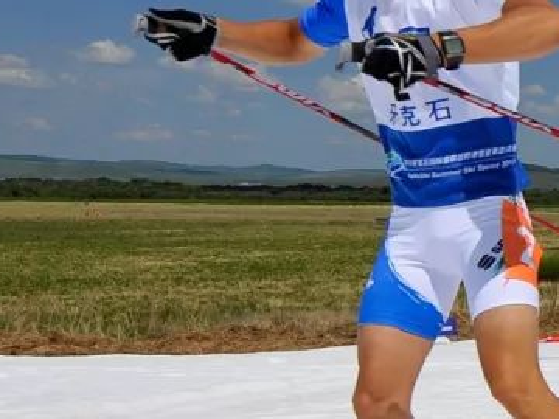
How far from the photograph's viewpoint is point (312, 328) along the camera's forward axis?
16.8m

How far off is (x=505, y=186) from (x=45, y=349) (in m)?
10.9

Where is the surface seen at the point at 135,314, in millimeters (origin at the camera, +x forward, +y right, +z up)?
(23119, -3114, -2332)

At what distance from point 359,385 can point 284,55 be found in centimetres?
156

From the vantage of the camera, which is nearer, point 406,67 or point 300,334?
point 406,67

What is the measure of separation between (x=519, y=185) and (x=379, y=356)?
89 centimetres

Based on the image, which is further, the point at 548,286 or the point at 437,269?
the point at 548,286

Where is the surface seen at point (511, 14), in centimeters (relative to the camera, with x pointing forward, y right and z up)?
(342, 80, 67)

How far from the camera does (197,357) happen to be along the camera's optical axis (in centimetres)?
1312

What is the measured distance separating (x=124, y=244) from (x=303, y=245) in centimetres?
1150

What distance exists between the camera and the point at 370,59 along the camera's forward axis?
10.4 feet

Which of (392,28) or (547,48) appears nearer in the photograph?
(547,48)

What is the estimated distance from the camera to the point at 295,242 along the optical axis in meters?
71.5

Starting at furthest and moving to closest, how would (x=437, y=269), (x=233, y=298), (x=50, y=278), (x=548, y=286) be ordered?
(x=50, y=278)
(x=233, y=298)
(x=548, y=286)
(x=437, y=269)

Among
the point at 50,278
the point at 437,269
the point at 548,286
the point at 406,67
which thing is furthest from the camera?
the point at 50,278

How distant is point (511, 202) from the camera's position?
387cm

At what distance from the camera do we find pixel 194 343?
15.4 metres

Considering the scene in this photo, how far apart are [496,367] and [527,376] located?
0.39 ft

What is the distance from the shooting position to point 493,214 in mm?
3814

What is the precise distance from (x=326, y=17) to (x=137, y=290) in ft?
104

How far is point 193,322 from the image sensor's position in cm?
1866

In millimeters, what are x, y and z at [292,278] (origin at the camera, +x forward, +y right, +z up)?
(41461, 586, -2811)

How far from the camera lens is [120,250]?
2428 inches
